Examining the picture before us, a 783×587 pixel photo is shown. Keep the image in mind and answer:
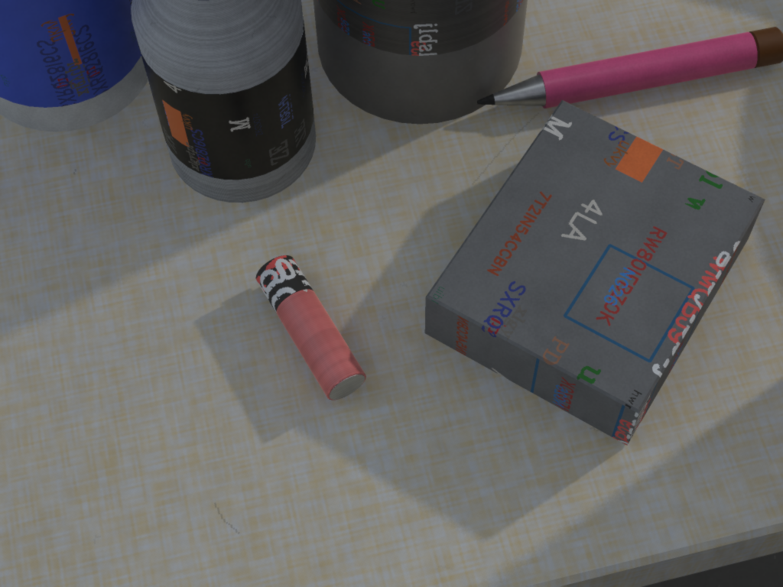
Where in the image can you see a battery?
(310, 327)

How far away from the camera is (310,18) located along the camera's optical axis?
0.523 metres

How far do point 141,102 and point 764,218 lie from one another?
0.225 m

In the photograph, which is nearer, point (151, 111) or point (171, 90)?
point (171, 90)

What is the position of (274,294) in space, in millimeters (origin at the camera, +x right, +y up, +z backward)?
(-38, 0, -455)

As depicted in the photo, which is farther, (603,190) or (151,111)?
(151,111)

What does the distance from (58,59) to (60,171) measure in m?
0.045

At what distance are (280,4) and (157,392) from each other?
0.130m

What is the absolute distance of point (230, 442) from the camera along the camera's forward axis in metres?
0.444

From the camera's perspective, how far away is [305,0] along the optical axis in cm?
52.7

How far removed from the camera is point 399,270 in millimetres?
472

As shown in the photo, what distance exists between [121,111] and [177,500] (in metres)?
0.150

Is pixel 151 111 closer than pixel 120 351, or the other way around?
pixel 120 351

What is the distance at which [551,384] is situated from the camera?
1.432 ft

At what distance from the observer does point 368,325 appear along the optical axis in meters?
0.463

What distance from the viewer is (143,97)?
0.507 meters

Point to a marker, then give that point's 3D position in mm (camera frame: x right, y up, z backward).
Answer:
(644, 69), at (90, 79, -495)

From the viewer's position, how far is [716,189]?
0.453 meters

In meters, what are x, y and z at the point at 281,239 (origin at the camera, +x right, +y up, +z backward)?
(-0.038, 0.018, -0.479)
